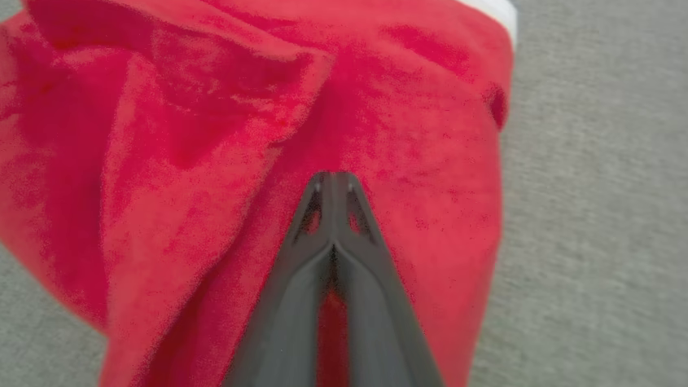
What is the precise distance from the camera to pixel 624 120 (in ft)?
0.464

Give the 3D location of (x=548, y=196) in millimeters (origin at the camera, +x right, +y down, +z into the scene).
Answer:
(65, 1, 129)

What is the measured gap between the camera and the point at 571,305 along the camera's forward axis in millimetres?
115

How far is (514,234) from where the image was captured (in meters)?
0.125

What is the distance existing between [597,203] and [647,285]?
2.7 cm

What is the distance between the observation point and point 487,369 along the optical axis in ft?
0.361

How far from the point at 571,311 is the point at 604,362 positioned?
14mm

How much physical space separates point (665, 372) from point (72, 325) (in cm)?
16.8

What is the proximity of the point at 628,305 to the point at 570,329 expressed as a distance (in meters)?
0.019

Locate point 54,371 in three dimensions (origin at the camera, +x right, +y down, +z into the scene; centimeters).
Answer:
(-8.5, 5.2, 11.7)

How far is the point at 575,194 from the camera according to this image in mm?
129

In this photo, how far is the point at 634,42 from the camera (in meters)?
0.159

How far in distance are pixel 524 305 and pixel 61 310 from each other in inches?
5.35

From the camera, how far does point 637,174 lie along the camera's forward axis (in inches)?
5.18

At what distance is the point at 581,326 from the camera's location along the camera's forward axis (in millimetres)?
113

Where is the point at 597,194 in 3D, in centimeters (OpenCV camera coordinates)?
(8.1, 0.0, 12.9)

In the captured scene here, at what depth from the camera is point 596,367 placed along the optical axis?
109mm
